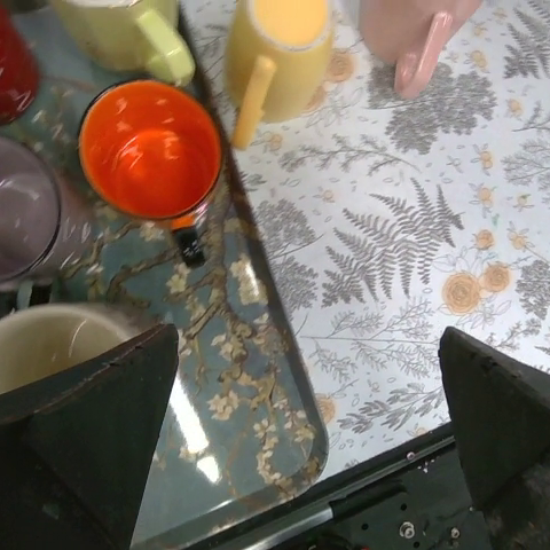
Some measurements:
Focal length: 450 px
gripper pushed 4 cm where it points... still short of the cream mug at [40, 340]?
yes
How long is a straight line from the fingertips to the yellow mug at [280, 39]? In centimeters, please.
21.8 cm
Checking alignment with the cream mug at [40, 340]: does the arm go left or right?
left
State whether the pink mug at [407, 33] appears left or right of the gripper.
right
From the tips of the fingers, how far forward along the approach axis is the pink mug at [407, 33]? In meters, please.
0.302 m
